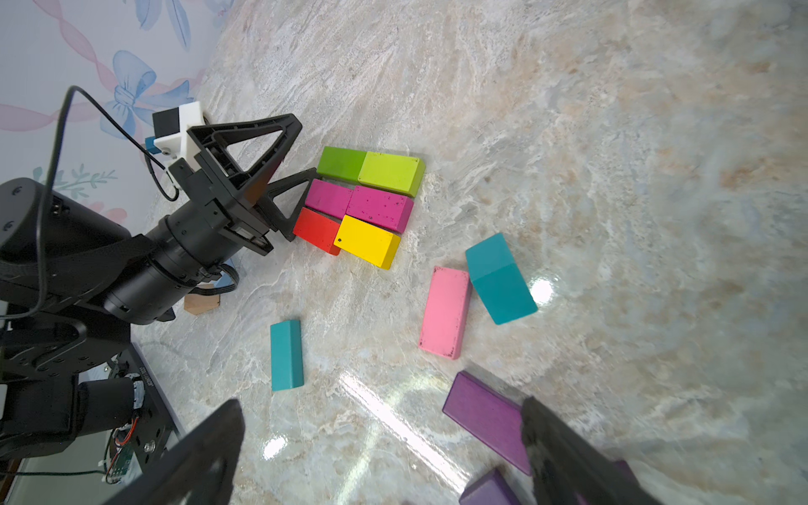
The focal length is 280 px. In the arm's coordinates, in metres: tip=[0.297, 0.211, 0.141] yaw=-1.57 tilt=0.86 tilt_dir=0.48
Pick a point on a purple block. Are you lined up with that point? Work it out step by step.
Purple block: at (485, 419)
Spot straight below the gripper: (468, 376)
Error right in the image ≈ 0.008 m
Error up in the image ≈ -0.024 m
Image right, in the arm's axes = (cos(yaw), sin(yaw)) = (cos(-1.57), sin(-1.57)) = (0.001, -1.000)
Image up, in the arm's axes = (-sin(yaw), cos(yaw)) = (1.000, 0.001)
Move = error right × image right + error up × image up = 0.008 × (0.001, -1.000) + (-0.024) × (1.000, 0.001) = (-0.024, -0.008) m
Target = tip + move = (0.297, 0.211) + (-0.024, -0.008) = (0.273, 0.203) m
Distance to move = √((-0.024)² + (-0.008)²) = 0.025 m
Lined up (within 0.02 m)? 0.025 ≥ 0.02, so no
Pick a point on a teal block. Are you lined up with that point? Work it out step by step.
Teal block: at (498, 280)
Spot straight below the gripper: (468, 376)
Error right in the image ≈ 0.026 m
Error up in the image ≈ 0.058 m
Image right, in the arm's axes = (cos(yaw), sin(yaw)) = (cos(-1.57), sin(-1.57)) = (0.001, -1.000)
Image up, in the arm's axes = (-sin(yaw), cos(yaw)) = (1.000, 0.001)
Move = error right × image right + error up × image up = 0.026 × (0.001, -1.000) + 0.058 × (1.000, 0.001) = (0.058, -0.026) m
Target = tip + move = (0.297, 0.211) + (0.058, -0.026) = (0.355, 0.185) m
Distance to move = √(0.058² + (-0.026)²) = 0.064 m
Lined up (within 0.02 m)? 0.064 ≥ 0.02, so no
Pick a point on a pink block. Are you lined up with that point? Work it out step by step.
Pink block: at (446, 313)
Spot straight below the gripper: (468, 376)
Error right in the image ≈ -0.014 m
Error up in the image ≈ 0.040 m
Image right, in the arm's axes = (cos(yaw), sin(yaw)) = (cos(-1.57), sin(-1.57)) = (0.001, -1.000)
Image up, in the arm's axes = (-sin(yaw), cos(yaw)) = (1.000, 0.001)
Move = error right × image right + error up × image up = -0.014 × (0.001, -1.000) + 0.040 × (1.000, 0.001) = (0.040, 0.014) m
Target = tip + move = (0.297, 0.211) + (0.040, 0.014) = (0.337, 0.225) m
Distance to move = √(0.040² + 0.014²) = 0.042 m
Lined up (within 0.02 m)? 0.042 ≥ 0.02, so no
